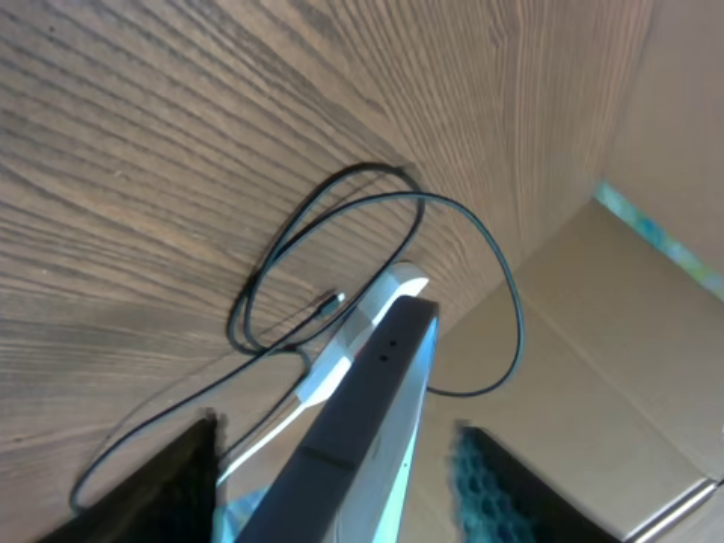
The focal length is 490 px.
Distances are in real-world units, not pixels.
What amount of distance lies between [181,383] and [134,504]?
328 mm

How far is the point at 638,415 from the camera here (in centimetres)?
81.0

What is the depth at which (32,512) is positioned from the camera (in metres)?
0.359

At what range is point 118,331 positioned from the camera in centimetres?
26.8

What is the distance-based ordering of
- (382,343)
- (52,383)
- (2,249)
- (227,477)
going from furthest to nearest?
(227,477) > (52,383) > (2,249) > (382,343)

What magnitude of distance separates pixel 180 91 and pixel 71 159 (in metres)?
0.048

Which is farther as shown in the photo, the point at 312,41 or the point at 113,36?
the point at 312,41

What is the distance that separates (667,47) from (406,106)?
1.085 ft

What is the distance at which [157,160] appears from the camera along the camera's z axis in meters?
0.203

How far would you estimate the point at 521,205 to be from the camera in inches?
24.24

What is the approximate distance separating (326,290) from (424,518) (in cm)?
65.6

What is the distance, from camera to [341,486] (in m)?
0.094

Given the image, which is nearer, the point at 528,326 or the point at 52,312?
the point at 52,312

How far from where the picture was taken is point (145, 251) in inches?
9.33

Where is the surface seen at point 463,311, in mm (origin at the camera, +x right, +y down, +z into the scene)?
(180, 71, 881)

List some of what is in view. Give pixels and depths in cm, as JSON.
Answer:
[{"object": "brown cardboard wall", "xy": [705, 227], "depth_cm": 68.4}, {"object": "phone", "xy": [373, 408], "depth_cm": 11.4}]

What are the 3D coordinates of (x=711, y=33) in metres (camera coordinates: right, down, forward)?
(0.292, -0.199, 0.418)

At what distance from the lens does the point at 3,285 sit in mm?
196
